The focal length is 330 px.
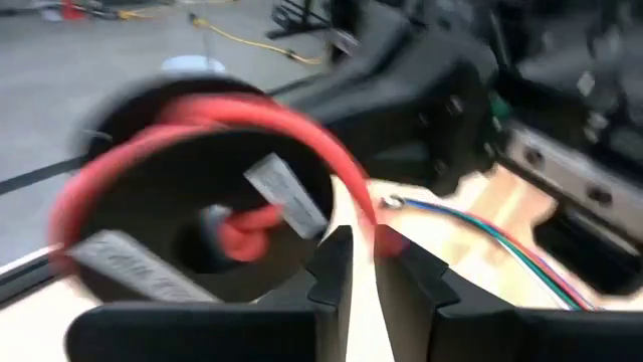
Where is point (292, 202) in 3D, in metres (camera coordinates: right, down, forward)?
(-0.009, 0.005, 0.088)

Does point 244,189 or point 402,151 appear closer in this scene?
point 244,189

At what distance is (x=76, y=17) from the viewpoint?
2.371 metres

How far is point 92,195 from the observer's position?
0.061m

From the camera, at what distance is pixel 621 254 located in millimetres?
101

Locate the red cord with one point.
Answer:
[300,136]

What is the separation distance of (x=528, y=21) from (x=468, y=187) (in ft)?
1.467

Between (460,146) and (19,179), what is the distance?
177.1cm

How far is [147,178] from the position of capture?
6.4 centimetres

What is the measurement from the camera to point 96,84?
1848 mm

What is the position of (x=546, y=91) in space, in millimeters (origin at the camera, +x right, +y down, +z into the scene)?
(71, -30, 103)

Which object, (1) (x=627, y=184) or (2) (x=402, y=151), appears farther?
(2) (x=402, y=151)

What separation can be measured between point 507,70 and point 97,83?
7.492ft

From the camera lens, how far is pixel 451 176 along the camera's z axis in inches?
4.89

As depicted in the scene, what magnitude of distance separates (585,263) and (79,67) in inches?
98.74

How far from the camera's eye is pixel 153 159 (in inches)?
2.48

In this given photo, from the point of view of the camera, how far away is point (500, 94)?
11.7 cm

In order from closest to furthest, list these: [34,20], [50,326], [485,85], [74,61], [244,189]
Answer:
[244,189]
[485,85]
[50,326]
[74,61]
[34,20]
